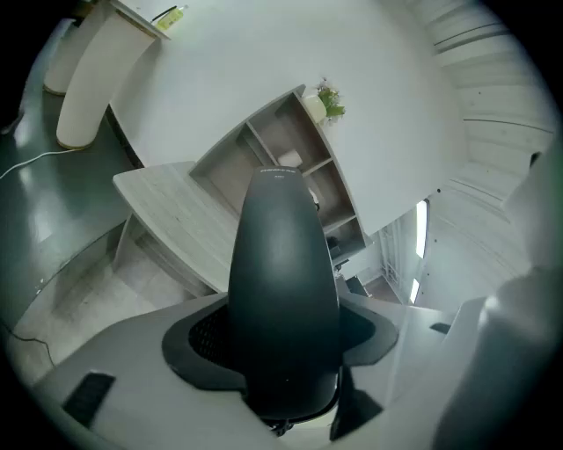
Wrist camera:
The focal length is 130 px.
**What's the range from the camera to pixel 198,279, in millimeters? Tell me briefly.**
In camera coordinates, pixel 198,279 has a depth of 700 mm.

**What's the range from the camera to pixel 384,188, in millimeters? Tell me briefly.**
In camera coordinates, pixel 384,188 has a depth of 705 mm.

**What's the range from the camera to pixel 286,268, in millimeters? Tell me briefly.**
In camera coordinates, pixel 286,268 has a depth of 81 mm.

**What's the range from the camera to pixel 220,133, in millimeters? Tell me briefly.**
In camera coordinates, pixel 220,133 has a depth of 557 mm.

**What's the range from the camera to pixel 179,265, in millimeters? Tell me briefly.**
In camera coordinates, pixel 179,265 has a depth of 655 mm.

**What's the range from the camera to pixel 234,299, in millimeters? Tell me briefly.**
In camera coordinates, pixel 234,299 has a depth of 70 mm.

